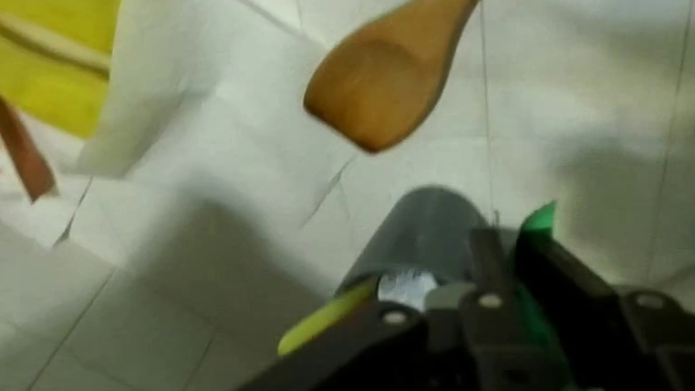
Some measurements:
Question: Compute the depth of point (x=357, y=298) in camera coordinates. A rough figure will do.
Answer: Around 0.39 m.

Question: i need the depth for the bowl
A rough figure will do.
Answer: I can't find the bowl in this picture.

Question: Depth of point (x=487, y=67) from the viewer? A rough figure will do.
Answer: Estimated at 0.39 m.

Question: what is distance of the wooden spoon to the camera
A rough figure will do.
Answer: I'd estimate 0.38 m.

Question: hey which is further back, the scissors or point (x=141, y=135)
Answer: I can't find the scissors in this picture.

